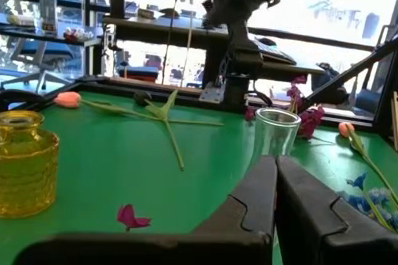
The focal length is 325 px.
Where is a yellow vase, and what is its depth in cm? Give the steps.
Position in the image: (16, 164)
Opposite edges: (13, 218), (17, 110)
Size in pixels = sqrt((17 - 13)**2 + (218 - 110)**2) = 108 px
True size ~ 11.1 cm
Distance from the camera = focal length * true size / size in pixels = 325 * 11.1 / 108 = 33.4 cm
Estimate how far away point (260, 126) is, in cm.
31.6
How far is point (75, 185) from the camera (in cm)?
40.3
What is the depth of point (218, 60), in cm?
111.4
